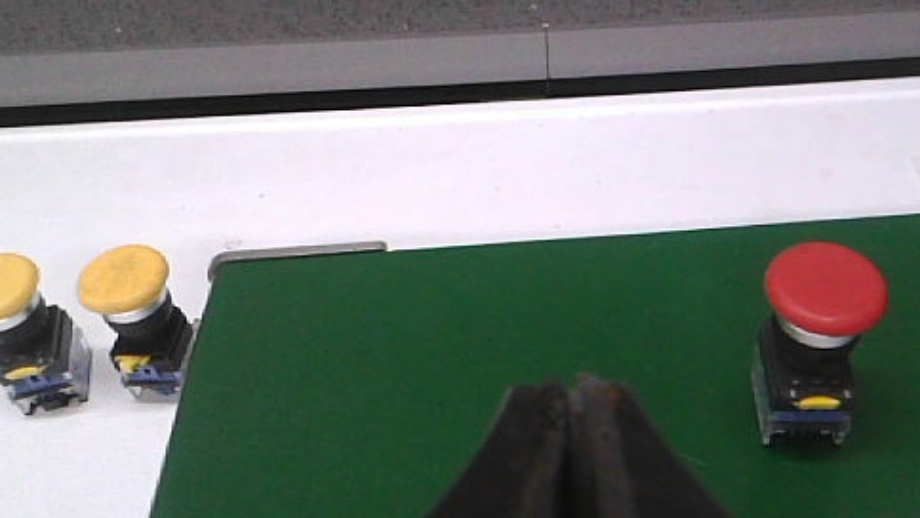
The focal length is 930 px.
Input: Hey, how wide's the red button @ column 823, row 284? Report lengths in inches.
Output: roughly 1.5 inches
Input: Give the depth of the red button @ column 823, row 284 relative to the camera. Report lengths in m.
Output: 0.314 meters or so.
